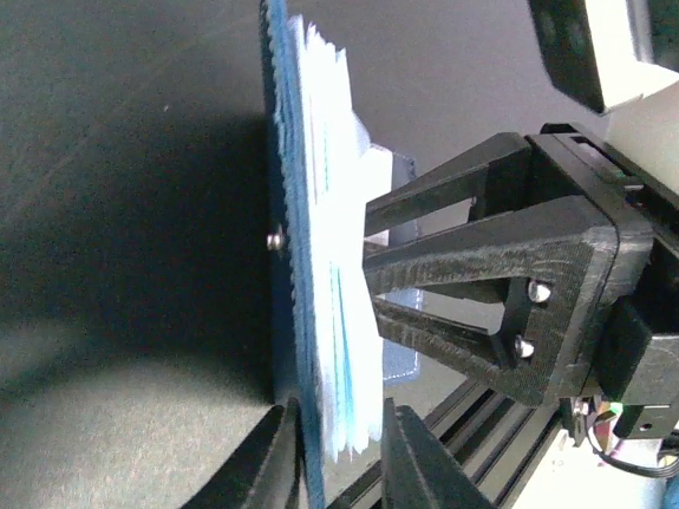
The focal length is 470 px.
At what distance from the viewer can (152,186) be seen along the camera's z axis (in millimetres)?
131

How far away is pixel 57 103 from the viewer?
11.4 centimetres

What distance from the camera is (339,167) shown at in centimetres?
10.1

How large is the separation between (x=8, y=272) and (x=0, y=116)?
36 millimetres

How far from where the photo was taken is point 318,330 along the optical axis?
94mm

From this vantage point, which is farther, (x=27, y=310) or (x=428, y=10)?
(x=428, y=10)

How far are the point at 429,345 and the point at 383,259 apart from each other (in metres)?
0.033

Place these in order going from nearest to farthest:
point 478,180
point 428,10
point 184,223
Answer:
point 184,223, point 478,180, point 428,10

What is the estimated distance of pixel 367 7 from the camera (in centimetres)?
20.8

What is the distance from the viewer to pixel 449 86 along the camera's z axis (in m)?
0.259

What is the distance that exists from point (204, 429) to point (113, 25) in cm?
11.7

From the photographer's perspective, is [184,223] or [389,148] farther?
[389,148]

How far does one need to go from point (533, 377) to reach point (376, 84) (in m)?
0.140

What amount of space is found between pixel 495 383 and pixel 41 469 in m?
0.125

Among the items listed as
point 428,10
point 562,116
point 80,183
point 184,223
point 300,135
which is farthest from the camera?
point 562,116

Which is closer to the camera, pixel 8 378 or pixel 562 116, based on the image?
pixel 8 378

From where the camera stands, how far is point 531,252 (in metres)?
0.118

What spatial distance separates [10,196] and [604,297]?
0.147 m

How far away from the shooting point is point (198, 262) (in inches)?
5.51

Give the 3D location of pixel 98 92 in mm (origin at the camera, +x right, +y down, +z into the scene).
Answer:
(-63, -42, 121)

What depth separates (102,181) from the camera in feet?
0.396

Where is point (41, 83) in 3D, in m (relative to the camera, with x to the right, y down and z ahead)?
(-0.072, -0.041, 0.112)

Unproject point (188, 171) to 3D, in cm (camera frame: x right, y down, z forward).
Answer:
(-4.5, -2.5, 13.9)
